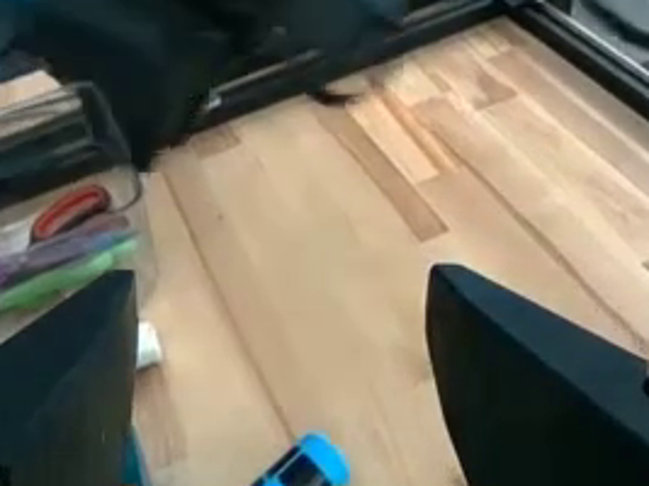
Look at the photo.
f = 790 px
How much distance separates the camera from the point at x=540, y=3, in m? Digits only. 0.724
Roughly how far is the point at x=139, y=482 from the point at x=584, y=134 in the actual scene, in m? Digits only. 0.410
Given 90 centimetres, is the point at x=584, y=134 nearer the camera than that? Yes
